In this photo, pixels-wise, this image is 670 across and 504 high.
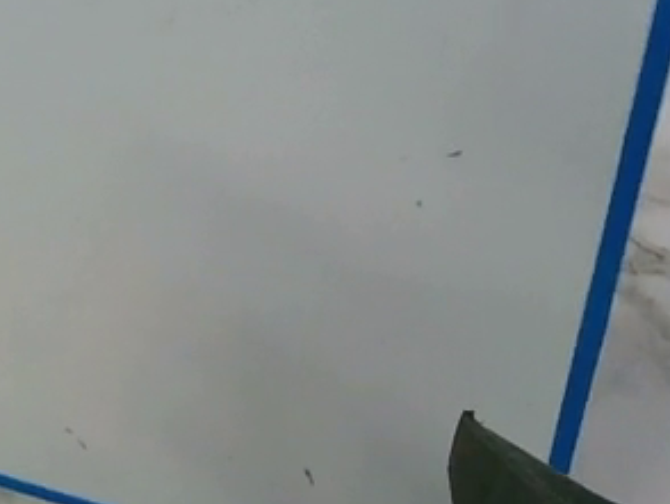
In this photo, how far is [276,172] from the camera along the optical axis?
234 millimetres

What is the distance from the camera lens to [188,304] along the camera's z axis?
0.851ft

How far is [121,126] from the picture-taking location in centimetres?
24.2

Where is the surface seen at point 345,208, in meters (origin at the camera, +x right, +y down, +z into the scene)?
(0.002, -0.011, 0.233)

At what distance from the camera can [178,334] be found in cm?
26.4

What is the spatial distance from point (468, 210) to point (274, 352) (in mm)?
71

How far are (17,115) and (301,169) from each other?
0.280 feet

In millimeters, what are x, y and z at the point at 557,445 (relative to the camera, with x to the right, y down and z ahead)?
(59, 52, 242)

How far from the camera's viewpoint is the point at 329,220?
236 millimetres

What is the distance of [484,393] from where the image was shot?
0.243 metres

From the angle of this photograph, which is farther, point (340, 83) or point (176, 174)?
point (176, 174)

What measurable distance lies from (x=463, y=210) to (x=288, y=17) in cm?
6.3

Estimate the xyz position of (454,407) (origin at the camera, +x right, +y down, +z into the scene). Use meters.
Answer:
(0.032, 0.043, 0.247)

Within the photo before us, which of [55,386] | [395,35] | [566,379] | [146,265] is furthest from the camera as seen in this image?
[55,386]

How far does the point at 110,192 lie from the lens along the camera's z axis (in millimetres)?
252

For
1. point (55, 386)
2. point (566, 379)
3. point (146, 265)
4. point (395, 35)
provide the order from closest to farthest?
point (395, 35)
point (566, 379)
point (146, 265)
point (55, 386)

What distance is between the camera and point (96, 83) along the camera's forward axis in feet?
0.784

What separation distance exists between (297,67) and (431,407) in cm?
9.8

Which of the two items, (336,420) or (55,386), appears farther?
(55,386)

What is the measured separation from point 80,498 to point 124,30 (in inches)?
6.50

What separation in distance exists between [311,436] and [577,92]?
12.3cm

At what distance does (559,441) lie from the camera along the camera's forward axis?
0.241 meters
